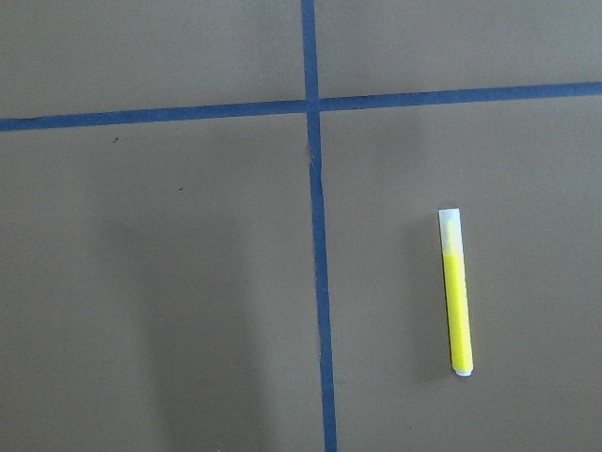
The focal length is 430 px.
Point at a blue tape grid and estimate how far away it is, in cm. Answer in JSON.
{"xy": [310, 105], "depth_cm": 34.6}
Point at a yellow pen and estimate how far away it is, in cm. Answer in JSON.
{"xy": [452, 250], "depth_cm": 34.3}
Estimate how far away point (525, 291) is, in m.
0.35
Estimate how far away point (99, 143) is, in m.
0.35
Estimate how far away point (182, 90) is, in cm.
34.7
